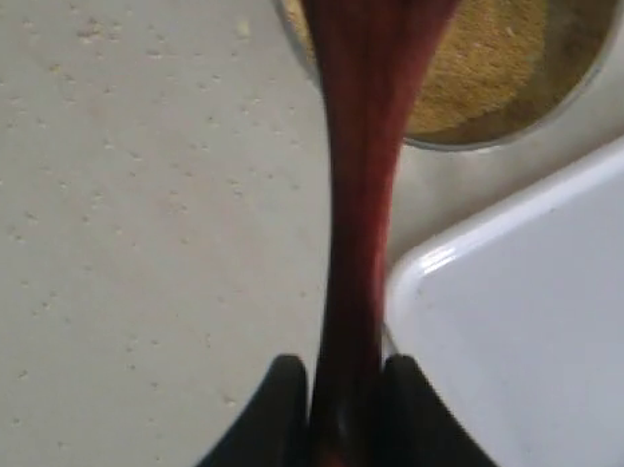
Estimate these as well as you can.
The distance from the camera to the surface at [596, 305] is 34.2 centimetres.
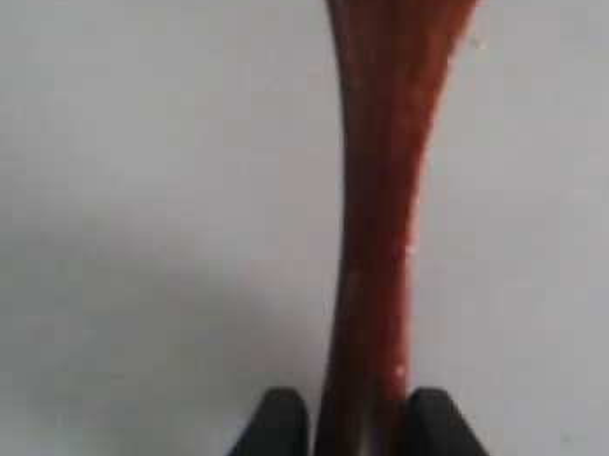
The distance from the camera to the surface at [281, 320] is 13.0 centimetres.
